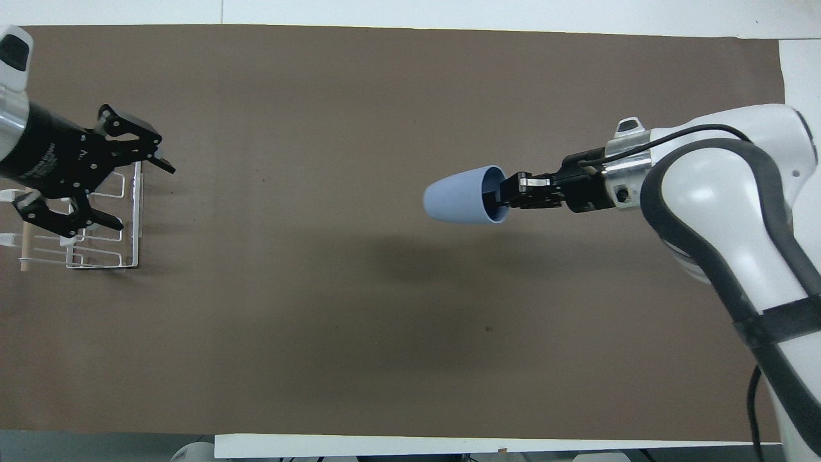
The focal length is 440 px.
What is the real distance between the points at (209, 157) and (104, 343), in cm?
40.3
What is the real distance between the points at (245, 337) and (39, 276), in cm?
41.7
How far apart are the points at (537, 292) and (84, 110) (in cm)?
96.8
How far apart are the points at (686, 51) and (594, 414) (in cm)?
74.4
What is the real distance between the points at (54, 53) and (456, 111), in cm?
82.3
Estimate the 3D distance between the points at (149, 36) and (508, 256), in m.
0.847
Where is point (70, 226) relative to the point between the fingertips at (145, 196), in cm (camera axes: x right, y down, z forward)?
-4.6, 3.7, -5.8
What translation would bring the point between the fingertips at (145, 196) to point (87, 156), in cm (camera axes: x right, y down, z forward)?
-0.2, -3.2, -9.2
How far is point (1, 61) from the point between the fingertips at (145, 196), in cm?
19.9
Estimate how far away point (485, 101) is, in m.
0.879
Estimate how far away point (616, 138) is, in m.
0.511
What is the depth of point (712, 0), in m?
0.897
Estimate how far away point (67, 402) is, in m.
0.807
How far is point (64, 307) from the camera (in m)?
0.836
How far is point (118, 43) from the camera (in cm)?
88.4
